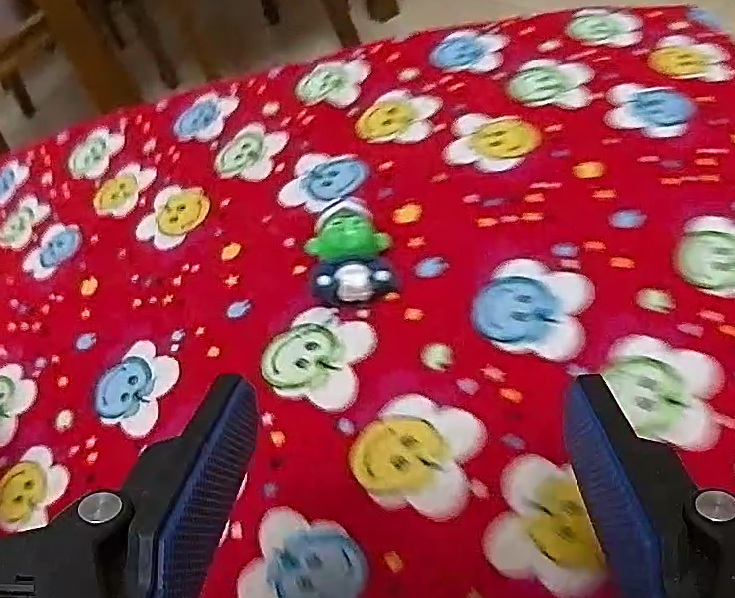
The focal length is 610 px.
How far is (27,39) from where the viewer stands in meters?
1.01

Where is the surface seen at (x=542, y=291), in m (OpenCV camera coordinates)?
(0.058, -0.002, 0.199)

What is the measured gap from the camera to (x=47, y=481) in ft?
0.66

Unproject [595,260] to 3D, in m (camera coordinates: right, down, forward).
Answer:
(0.078, -0.012, 0.199)

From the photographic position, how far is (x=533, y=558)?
5.83 inches

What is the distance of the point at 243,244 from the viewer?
24.7 cm

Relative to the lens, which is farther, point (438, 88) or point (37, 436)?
point (438, 88)

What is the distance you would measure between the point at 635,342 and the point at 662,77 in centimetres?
14.6

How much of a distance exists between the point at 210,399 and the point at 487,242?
0.14m

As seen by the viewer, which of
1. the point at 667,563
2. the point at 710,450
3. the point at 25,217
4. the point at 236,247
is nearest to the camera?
the point at 667,563

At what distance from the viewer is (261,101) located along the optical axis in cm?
30.9

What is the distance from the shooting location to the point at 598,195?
0.22 m

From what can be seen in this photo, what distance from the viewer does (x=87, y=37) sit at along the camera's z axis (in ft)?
3.31

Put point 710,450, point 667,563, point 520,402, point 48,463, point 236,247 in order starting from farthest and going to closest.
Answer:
point 236,247 > point 48,463 > point 520,402 > point 710,450 > point 667,563

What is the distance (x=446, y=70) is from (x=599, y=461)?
24.1 cm

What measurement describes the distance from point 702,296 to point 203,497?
0.538 feet

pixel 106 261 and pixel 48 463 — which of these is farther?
pixel 106 261

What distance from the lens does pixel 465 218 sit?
0.23m

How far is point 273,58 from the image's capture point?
4.784ft

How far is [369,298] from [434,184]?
5.9cm

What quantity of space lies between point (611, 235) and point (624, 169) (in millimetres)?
36

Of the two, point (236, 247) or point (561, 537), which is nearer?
point (561, 537)

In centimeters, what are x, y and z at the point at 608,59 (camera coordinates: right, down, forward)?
(11.7, -11.4, 26.5)
